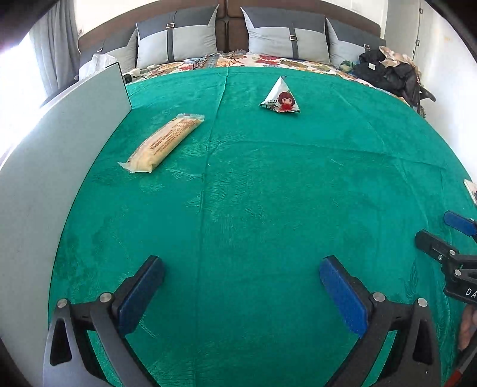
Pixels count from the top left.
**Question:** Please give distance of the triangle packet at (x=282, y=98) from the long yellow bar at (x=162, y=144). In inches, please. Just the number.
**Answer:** 6.2

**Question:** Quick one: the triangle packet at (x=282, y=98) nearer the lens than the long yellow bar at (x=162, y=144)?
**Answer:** no

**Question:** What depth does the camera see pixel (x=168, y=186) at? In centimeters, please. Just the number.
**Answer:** 14.6

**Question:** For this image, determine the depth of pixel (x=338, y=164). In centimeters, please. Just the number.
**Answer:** 16.1

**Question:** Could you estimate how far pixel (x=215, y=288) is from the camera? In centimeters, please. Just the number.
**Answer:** 10.0

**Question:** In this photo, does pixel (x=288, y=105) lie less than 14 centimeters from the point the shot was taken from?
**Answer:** no

